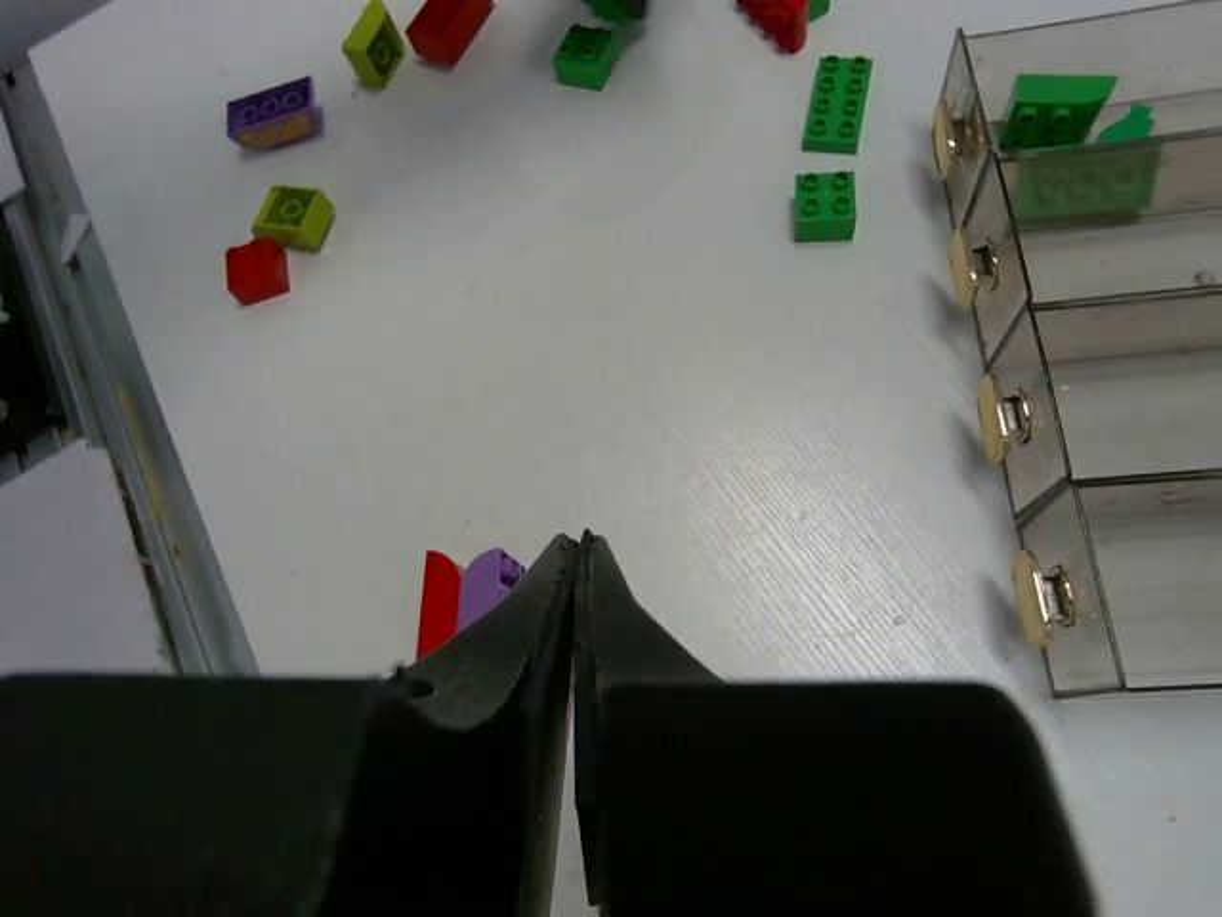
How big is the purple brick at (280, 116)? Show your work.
Real size: about 6.3 cm
Opposite edges: (227, 134), (314, 105)
Size in pixels = sqrt((314 - 227)^2 + (134 - 105)^2) = 92 px
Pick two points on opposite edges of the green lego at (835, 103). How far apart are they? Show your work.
Real size: about 3.1 cm
Opposite edges: (811, 99), (864, 109)
Size in pixels = sqrt((864 - 811)^2 + (109 - 99)^2) = 54 px
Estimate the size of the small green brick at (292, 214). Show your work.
Real size: about 4.3 cm
Opposite edges: (264, 204), (329, 228)
Size in pixels = sqrt((329 - 264)^2 + (228 - 204)^2) = 69 px
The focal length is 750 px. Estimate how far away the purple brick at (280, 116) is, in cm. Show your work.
Depth = focal length * real size / size in pixels = 750 * 6.3 / 92 = 51.4 cm
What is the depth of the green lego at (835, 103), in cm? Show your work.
Depth = focal length * real size / size in pixels = 750 * 3.1 / 54 = 43.1 cm
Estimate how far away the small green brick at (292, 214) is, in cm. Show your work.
Depth = focal length * real size / size in pixels = 750 * 4.3 / 69 = 46.7 cm
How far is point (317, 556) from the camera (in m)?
0.407
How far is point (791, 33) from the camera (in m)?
0.452
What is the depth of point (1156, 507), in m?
0.320
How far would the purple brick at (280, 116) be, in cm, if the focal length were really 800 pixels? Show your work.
Depth = focal length * real size / size in pixels = 800 * 6.3 / 92 = 54.8 cm
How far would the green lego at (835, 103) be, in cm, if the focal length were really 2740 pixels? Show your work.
Depth = focal length * real size / size in pixels = 2740 * 3.1 / 54 = 157.3 cm
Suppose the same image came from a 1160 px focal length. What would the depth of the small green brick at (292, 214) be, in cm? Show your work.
Depth = focal length * real size / size in pixels = 1160 * 4.3 / 69 = 72.3 cm
